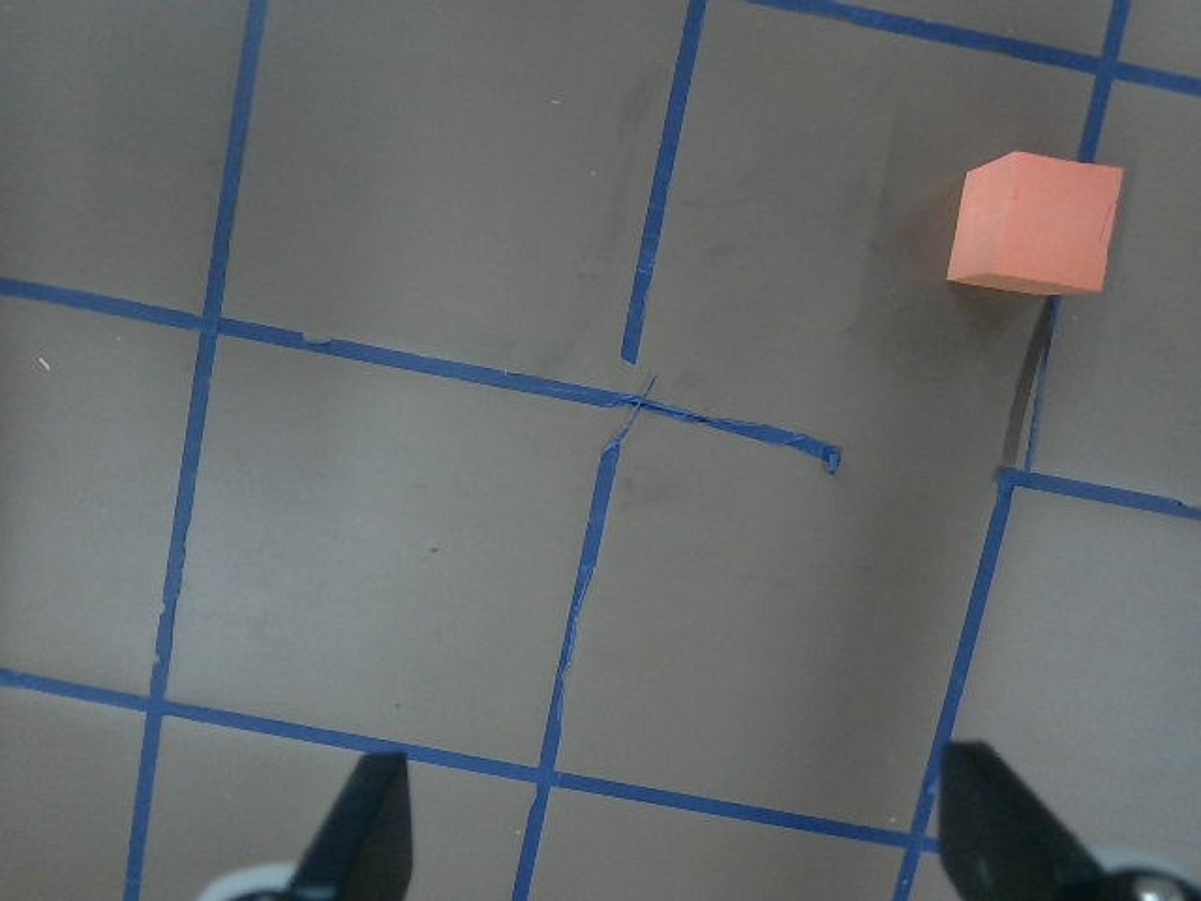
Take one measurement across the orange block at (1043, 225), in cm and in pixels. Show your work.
Real size ≈ 7.9 cm
Endpoints: (959, 212), (1109, 236)
Apparent size = √((1109 - 959)² + (236 - 212)²) = 152 px
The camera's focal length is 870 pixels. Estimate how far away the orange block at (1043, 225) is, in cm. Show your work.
Depth = focal length · real size / apparent size = 870 · 7.9 / 152 = 45.2 cm
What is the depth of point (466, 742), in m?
0.543
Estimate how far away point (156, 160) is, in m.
0.496
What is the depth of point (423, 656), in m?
0.535
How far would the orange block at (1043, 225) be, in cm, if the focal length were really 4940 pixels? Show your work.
Depth = focal length · real size / apparent size = 4940 · 7.9 / 152 = 256.8 cm
